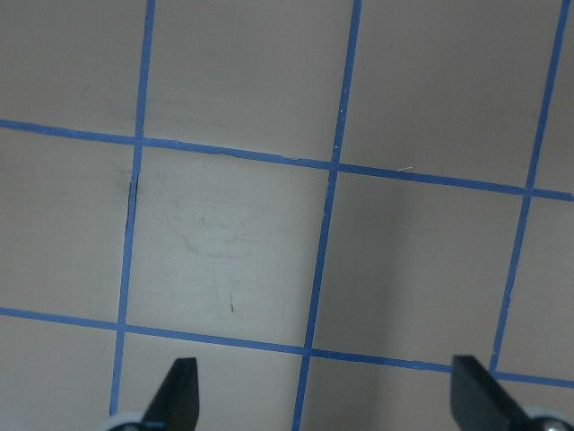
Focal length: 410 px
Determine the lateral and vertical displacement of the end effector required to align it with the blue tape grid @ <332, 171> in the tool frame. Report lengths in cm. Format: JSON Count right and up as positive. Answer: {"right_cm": 4.0, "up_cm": 7.5}
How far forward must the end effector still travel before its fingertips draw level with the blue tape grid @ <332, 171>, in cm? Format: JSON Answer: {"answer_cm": 35.8}
